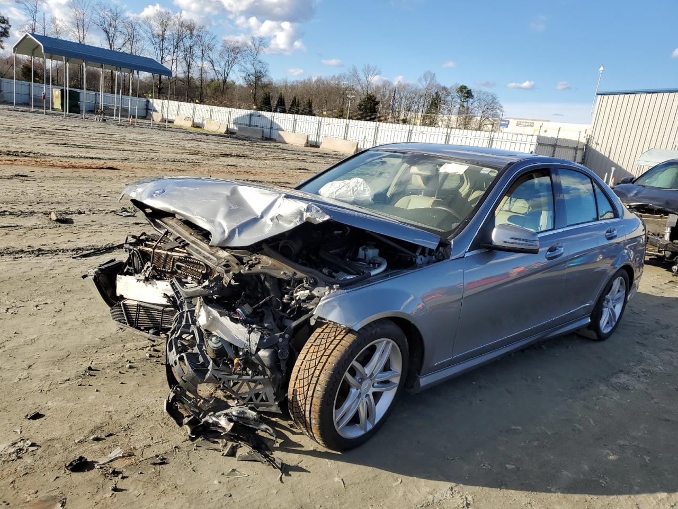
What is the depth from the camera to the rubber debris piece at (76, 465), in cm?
269.9
